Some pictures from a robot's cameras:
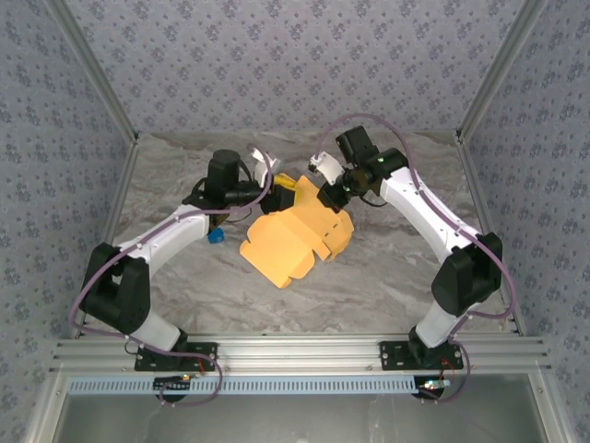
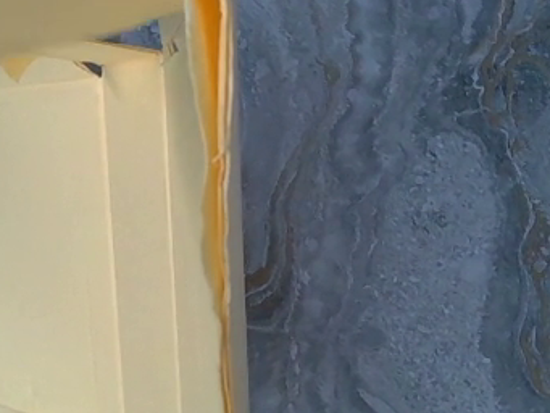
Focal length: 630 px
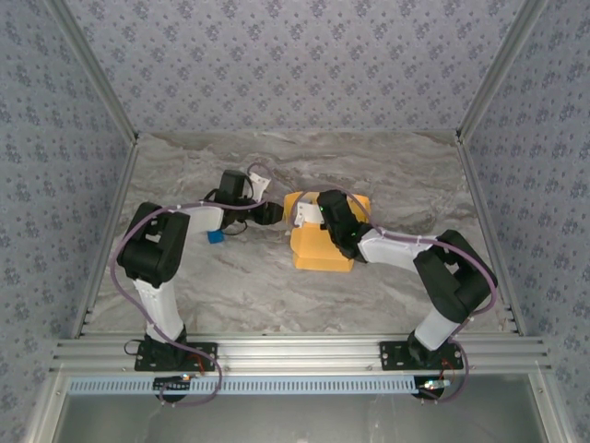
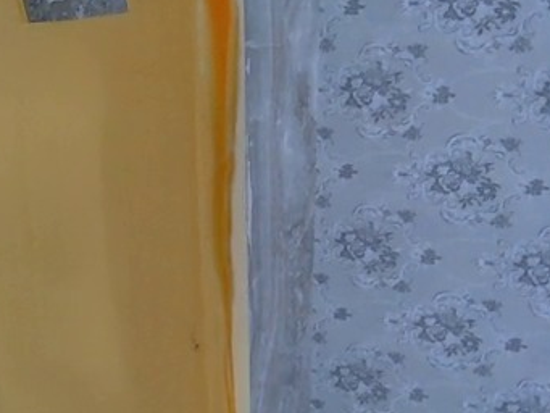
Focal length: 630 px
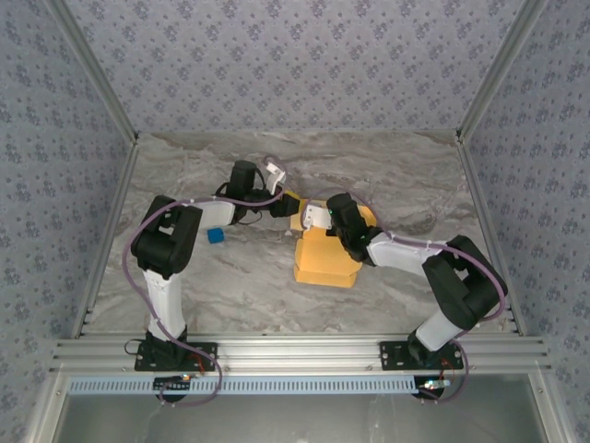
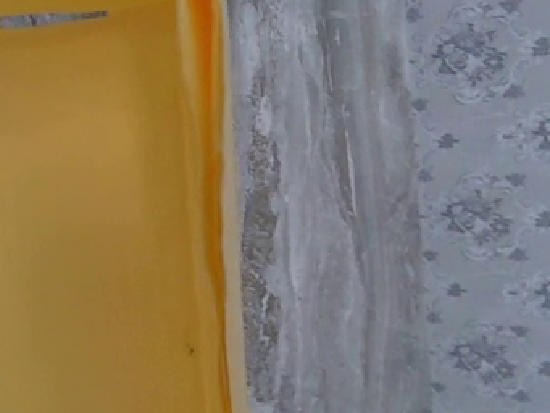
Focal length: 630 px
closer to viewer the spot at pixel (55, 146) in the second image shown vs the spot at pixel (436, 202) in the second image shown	The spot at pixel (55, 146) in the second image shown
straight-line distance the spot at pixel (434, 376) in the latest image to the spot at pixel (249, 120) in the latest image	13.4 inches
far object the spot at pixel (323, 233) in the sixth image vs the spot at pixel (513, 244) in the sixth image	The spot at pixel (513, 244) in the sixth image
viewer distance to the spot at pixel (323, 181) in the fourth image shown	19.1 inches
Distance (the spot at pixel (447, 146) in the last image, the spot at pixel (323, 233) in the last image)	7.0 inches
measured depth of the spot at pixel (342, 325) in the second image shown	11.3 inches
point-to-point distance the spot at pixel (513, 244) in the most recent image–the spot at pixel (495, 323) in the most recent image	2.6 inches
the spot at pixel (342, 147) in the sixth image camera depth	13.8 inches
